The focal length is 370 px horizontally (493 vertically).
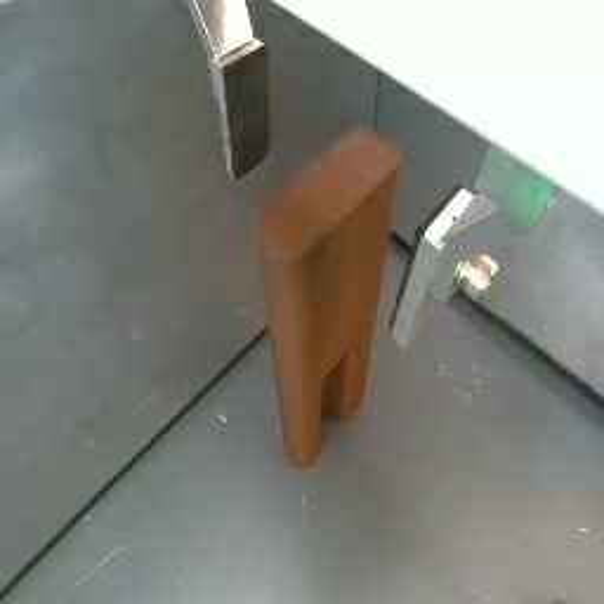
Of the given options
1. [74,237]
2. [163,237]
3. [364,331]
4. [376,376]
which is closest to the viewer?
[364,331]

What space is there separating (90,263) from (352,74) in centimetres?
23.8

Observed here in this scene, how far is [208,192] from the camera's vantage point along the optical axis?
26.0 cm

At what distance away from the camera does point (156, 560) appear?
0.22 metres

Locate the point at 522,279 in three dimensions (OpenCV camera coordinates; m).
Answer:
(0.167, -0.014, 0.269)

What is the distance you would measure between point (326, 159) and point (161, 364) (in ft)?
0.53

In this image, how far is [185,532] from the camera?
0.23 metres

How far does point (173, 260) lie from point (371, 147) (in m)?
0.15

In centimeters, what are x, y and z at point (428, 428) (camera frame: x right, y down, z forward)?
(9.0, 6.3, 25.0)

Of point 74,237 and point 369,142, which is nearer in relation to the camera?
point 369,142

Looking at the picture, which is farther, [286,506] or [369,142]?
[286,506]

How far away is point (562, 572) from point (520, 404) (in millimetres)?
77

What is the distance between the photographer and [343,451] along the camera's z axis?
245mm

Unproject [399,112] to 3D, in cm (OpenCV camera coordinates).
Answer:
(9.2, -12.7, 32.3)

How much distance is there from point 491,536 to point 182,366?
210 millimetres

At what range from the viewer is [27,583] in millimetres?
216

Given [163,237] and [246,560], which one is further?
[163,237]

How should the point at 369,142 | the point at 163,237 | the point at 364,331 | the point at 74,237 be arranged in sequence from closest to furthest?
1. the point at 369,142
2. the point at 364,331
3. the point at 74,237
4. the point at 163,237

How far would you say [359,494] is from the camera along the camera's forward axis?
0.23 meters

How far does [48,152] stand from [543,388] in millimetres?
342

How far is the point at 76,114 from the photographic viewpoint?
0.22 metres

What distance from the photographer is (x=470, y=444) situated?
24.3cm

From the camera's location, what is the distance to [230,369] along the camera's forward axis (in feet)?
0.91
